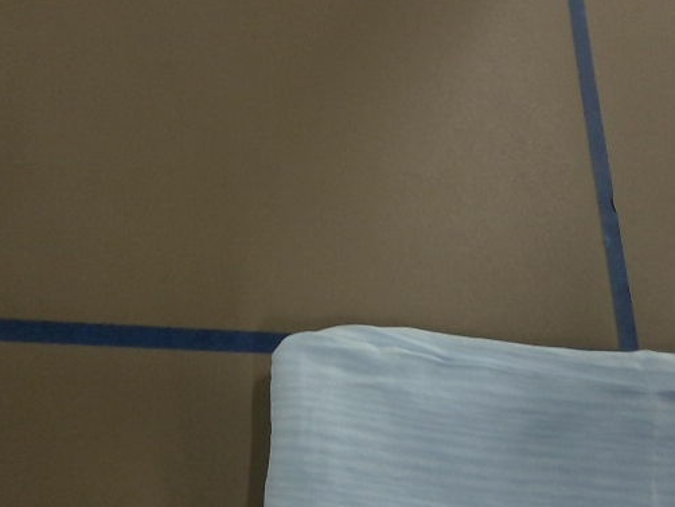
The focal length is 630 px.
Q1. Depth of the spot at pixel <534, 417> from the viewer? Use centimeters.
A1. 28.9

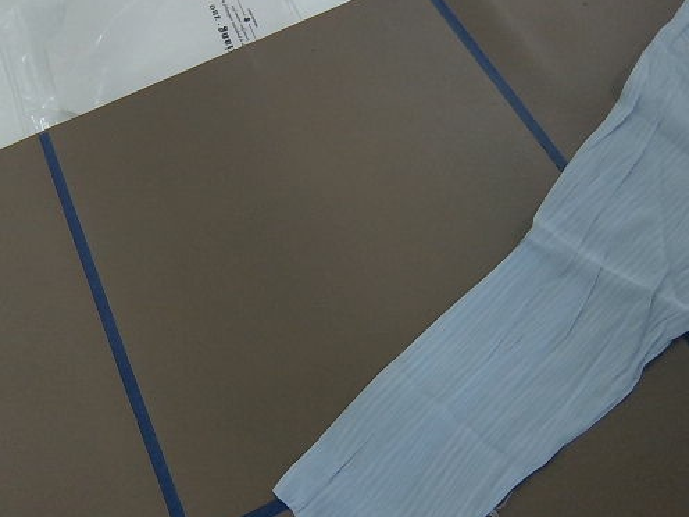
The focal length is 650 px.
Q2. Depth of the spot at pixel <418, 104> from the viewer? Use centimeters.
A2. 59.5

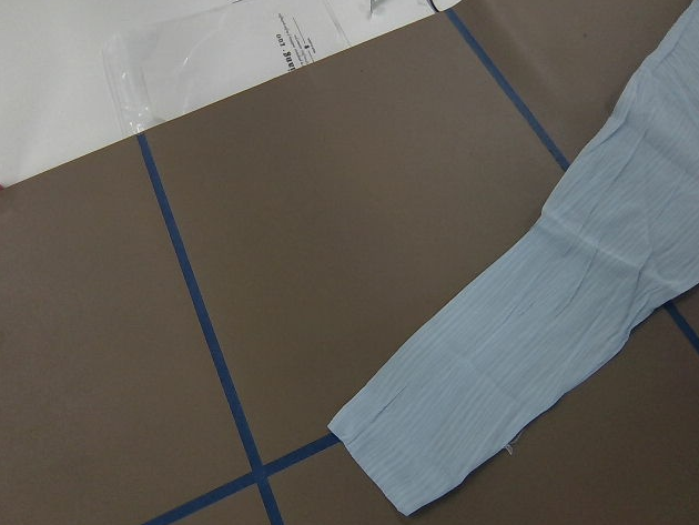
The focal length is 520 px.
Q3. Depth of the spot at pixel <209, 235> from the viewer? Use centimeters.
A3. 53.8

